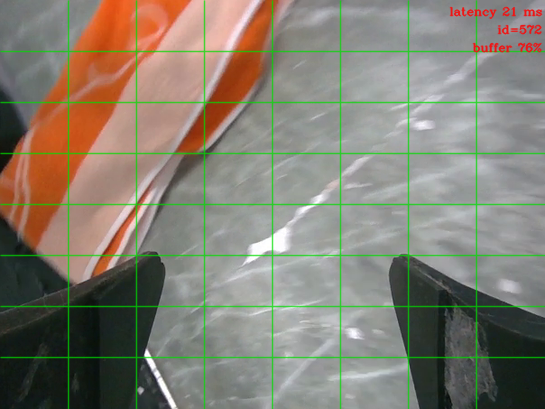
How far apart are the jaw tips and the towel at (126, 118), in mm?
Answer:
184 millimetres.
